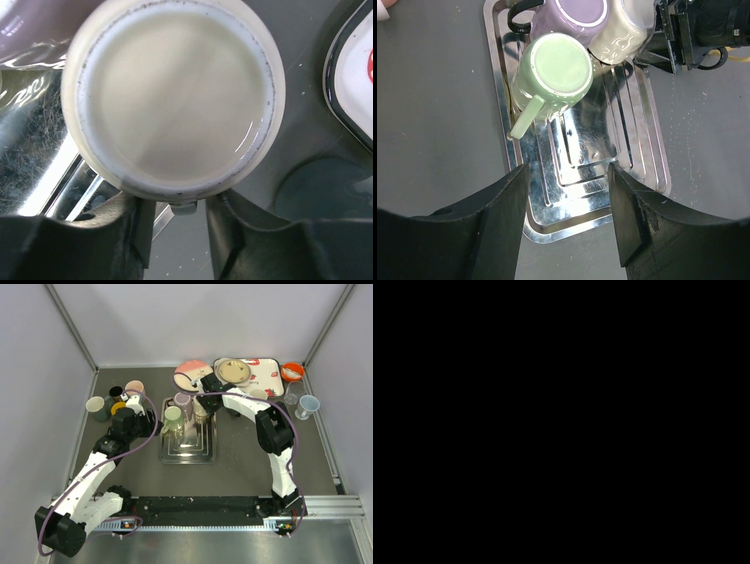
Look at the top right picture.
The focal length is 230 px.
### Would you say the purple mug at (572, 15) is less than 3 inches from the gripper's fingertips? Yes or no?
no

### How far forward must the end effector still travel before its fingertips come level with the steel tray at (651, 175)? Reply in plain English.
Something like 4.8 inches.

### lateral offset of the steel tray at (651, 175) from the gripper fingers? Reply in plain English.
About 5.5 inches to the right, I think.

